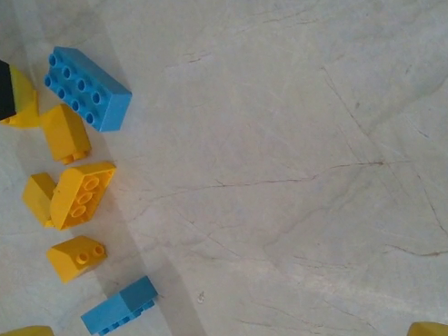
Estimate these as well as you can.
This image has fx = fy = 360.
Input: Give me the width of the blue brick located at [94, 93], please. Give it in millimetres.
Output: Just about 34 millimetres.
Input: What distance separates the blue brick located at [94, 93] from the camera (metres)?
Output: 0.240 metres from the camera.
